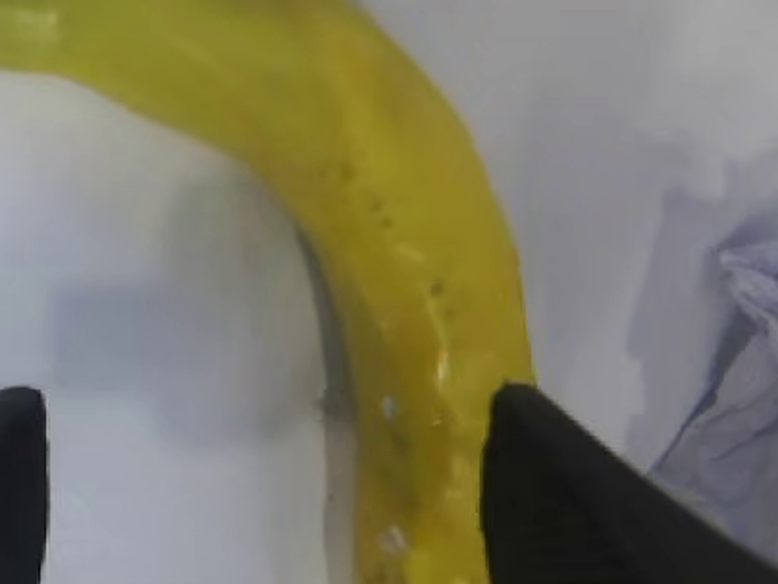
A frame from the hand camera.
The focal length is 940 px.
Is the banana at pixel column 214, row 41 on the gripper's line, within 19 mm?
no
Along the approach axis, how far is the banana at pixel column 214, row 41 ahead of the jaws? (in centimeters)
4.9
